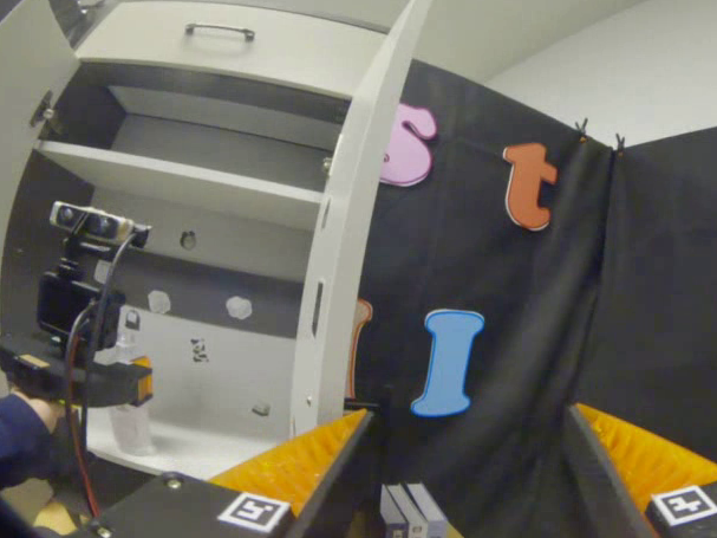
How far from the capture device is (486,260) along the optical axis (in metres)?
0.877

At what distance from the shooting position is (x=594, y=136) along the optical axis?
1042mm

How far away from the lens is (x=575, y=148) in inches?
35.78

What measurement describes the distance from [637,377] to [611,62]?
1.311 metres

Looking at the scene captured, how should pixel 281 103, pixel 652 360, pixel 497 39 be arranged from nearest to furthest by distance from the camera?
pixel 281 103
pixel 652 360
pixel 497 39

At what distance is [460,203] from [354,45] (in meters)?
0.520

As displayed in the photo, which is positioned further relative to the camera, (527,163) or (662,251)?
(527,163)

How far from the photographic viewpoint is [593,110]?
106.8 cm

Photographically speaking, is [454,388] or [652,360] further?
[454,388]

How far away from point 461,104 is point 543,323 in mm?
696

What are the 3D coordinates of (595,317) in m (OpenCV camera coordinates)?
(0.619, 0.156, 0.851)

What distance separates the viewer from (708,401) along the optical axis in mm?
502

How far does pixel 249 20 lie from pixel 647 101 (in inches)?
46.65

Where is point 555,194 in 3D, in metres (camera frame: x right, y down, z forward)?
(0.519, -0.229, 0.890)

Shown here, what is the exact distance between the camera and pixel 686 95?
2.293 feet

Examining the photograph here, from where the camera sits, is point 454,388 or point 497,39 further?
point 497,39

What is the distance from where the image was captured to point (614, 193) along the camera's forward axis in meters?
0.883

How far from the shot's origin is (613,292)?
0.816m

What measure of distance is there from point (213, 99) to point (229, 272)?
1.181 feet

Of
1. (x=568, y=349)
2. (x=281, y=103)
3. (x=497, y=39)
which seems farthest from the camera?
(x=497, y=39)

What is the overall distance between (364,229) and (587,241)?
2.908 feet

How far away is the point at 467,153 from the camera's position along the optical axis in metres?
0.882

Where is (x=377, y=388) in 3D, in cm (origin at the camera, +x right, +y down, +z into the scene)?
(3.3, 32.1, 86.7)
